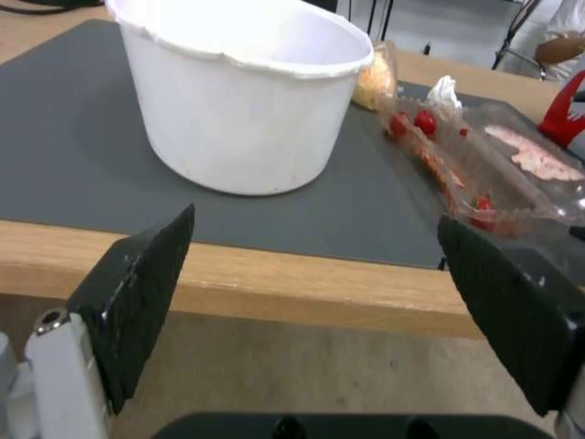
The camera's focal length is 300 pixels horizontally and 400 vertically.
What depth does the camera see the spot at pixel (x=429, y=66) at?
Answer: 70.0 cm
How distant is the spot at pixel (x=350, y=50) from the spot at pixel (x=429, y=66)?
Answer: 50.9 cm
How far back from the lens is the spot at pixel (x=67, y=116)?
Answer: 28.3 cm
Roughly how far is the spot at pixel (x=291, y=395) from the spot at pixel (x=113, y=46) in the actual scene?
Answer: 89.6 cm
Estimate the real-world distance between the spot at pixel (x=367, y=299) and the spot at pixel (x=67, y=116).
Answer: 30.3 cm
